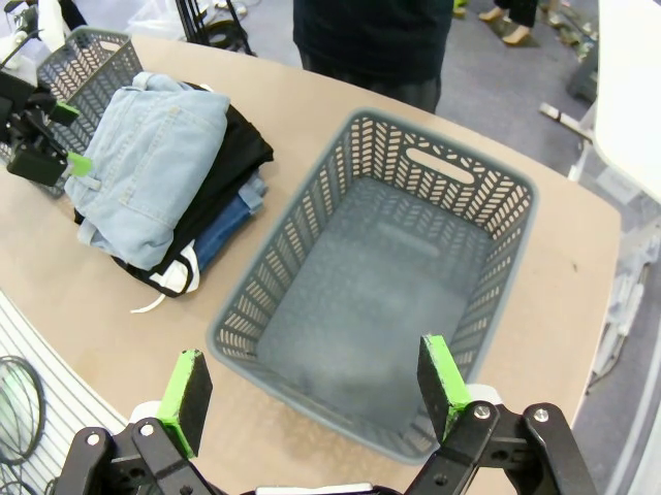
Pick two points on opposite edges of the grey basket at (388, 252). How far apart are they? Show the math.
Physical size ≈ 22.1 cm
Opposite edges: (281, 221), (491, 338)
Apparent size = √((491 − 281)² + (338 − 221)²) = 240 px
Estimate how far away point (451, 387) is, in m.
0.106
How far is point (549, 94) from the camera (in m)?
1.701
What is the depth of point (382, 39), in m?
0.591
